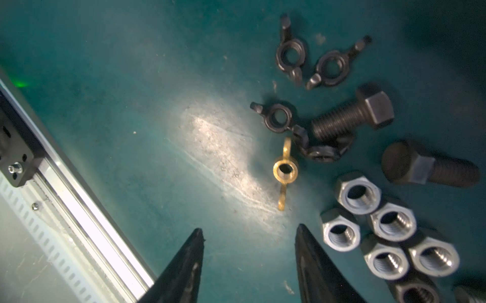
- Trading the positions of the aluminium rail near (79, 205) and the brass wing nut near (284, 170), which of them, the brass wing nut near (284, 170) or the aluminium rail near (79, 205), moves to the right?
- the aluminium rail
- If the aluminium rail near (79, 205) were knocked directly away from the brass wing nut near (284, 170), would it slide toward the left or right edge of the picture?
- left
